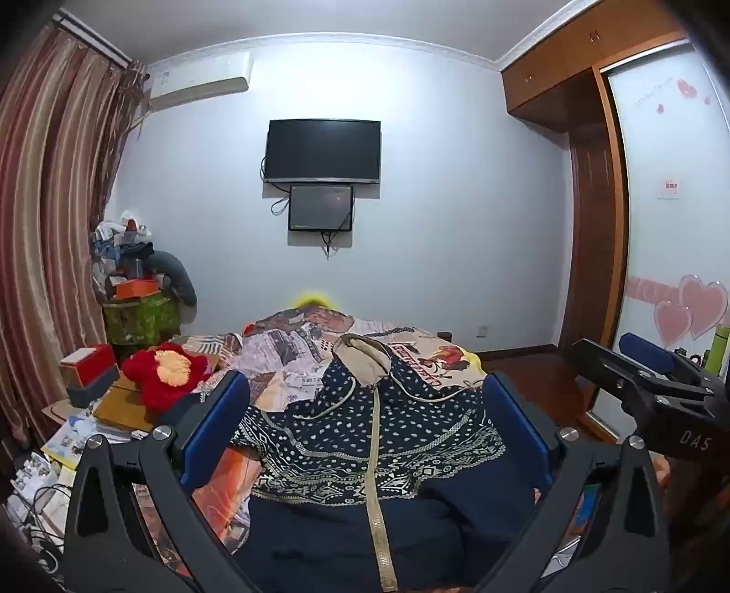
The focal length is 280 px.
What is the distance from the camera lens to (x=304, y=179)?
163.2cm

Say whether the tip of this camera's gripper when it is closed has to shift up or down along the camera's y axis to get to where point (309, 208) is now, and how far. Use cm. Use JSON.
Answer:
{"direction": "up", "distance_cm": 56.4}

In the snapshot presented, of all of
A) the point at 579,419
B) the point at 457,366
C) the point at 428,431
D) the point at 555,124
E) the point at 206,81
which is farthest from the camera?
the point at 555,124

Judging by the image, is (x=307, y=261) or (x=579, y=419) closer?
(x=579, y=419)

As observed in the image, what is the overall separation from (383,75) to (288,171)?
40.34 inches

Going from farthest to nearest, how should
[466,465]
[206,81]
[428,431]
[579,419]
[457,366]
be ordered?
1. [206,81]
2. [579,419]
3. [457,366]
4. [428,431]
5. [466,465]

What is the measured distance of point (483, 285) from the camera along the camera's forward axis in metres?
2.008

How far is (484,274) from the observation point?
1990 mm

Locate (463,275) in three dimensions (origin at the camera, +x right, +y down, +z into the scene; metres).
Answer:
(0.708, -0.132, 1.969)

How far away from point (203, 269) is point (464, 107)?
2261 mm

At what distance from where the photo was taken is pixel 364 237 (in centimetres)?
182.5

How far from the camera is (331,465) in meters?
0.395

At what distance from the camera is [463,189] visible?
1837 mm

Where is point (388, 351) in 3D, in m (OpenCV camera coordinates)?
(0.059, 0.161, 0.765)

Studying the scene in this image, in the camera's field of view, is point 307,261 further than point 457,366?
Yes

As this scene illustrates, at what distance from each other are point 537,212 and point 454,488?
2318 mm

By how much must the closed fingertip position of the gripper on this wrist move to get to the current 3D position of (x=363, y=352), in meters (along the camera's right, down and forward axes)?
(-0.009, 0.138, 0.673)

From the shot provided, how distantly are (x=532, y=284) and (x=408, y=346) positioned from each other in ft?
5.631

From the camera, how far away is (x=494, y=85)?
66.35 inches

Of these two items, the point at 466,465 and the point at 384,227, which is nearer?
the point at 466,465

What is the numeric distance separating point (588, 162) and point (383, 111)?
1.746 meters

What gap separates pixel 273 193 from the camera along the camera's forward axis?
1.687 meters

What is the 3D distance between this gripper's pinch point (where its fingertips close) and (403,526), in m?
0.234

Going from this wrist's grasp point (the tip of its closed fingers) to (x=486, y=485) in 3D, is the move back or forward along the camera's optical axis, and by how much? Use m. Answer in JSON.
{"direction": "forward", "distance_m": 0.125}

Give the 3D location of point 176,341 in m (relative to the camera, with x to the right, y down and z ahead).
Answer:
(-0.914, 0.234, 1.106)

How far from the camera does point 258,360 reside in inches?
32.71

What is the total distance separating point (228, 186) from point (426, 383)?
172.7 centimetres
